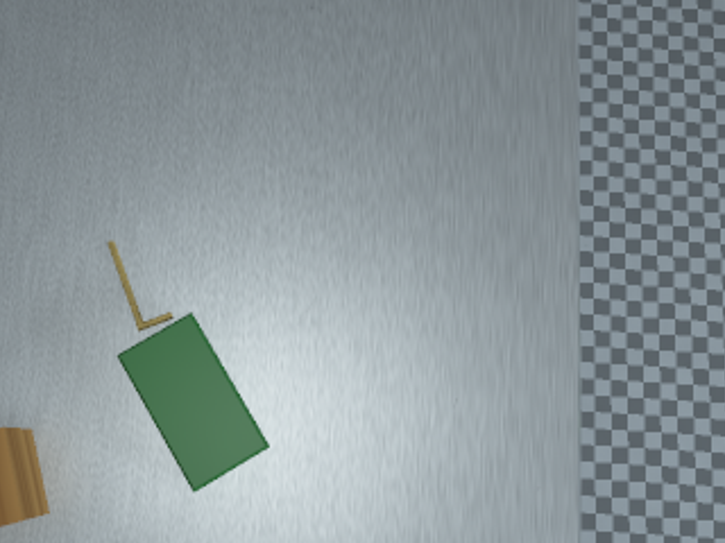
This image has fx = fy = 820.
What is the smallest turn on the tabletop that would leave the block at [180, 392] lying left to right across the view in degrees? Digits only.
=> 58
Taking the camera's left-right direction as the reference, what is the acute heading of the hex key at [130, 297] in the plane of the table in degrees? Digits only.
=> 68
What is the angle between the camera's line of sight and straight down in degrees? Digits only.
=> 14
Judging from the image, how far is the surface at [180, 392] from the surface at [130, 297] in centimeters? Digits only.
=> 5
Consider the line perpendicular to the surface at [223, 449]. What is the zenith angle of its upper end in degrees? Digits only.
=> 0
